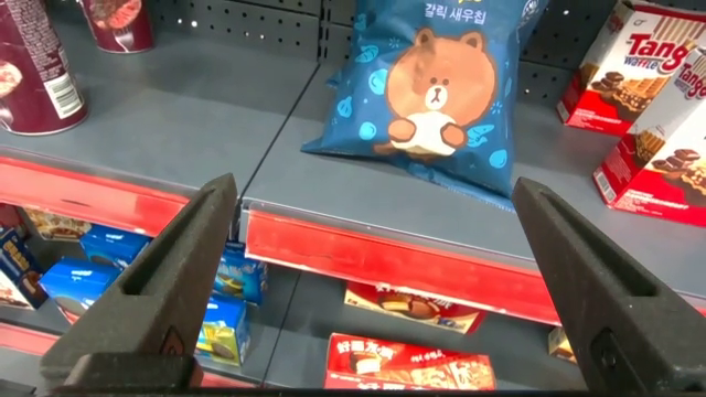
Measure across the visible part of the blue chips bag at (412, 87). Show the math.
Physical size ≈ 14.6 cm
Endpoints: (341, 78), (513, 102)
Size in the image = √((513 - 341)² + (102 - 78)²) = 174 px
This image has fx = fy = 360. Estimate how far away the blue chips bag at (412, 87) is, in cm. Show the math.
Distance = focal length × physical size / size in the image = 360 × 14.6 / 174 = 30.2 cm
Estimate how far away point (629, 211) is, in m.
0.34
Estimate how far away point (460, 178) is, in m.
0.34
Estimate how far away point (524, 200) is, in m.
0.12
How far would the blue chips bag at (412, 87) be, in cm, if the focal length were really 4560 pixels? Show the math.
Distance = focal length × physical size / size in the image = 4560 × 14.6 / 174 = 382.6 cm
